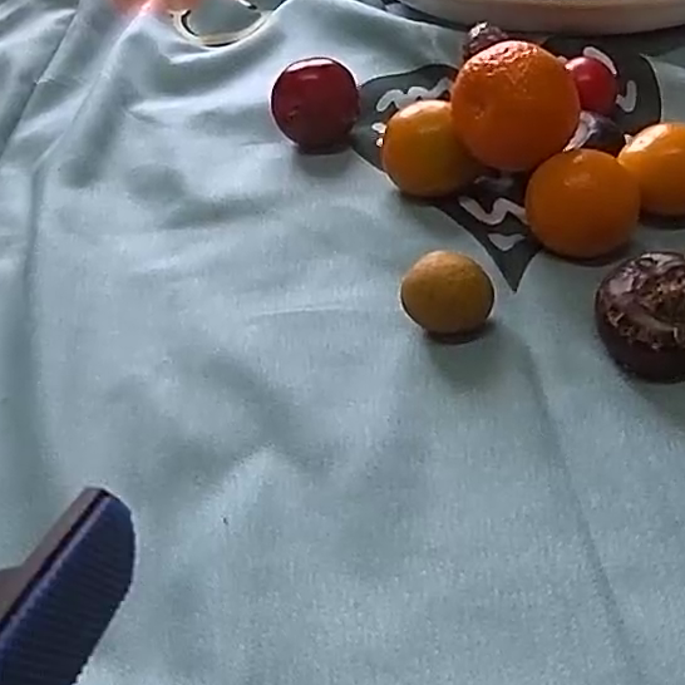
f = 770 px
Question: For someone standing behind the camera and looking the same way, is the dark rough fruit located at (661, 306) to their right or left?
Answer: Right.

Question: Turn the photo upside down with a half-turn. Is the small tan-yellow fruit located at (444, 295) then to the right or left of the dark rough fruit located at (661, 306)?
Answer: Right.

